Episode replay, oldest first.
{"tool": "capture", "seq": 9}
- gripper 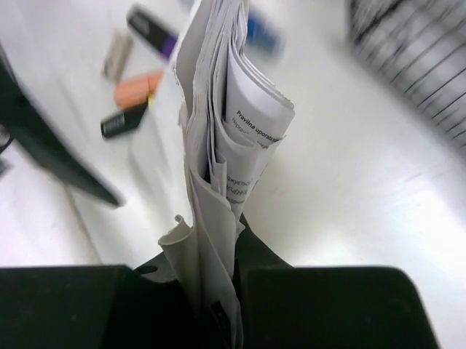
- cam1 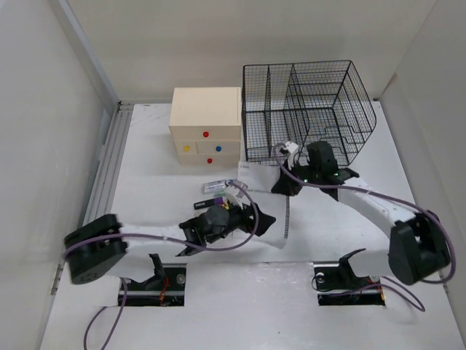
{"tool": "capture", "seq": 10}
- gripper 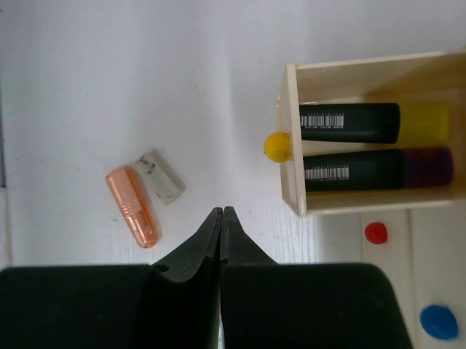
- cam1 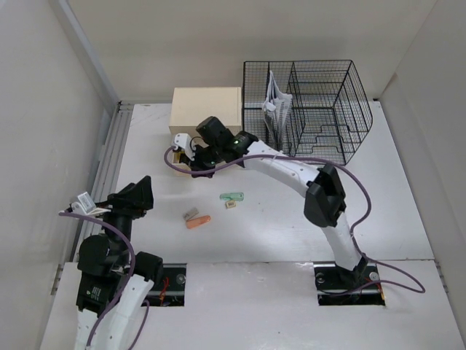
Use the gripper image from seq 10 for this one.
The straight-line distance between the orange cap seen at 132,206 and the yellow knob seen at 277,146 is 176 millimetres.
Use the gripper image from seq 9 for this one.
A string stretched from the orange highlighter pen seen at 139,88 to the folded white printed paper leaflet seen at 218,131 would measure 256 millimetres.
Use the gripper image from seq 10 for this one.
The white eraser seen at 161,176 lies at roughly 284 millimetres from the camera.
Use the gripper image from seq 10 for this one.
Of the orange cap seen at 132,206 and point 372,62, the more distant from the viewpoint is the orange cap seen at 132,206.
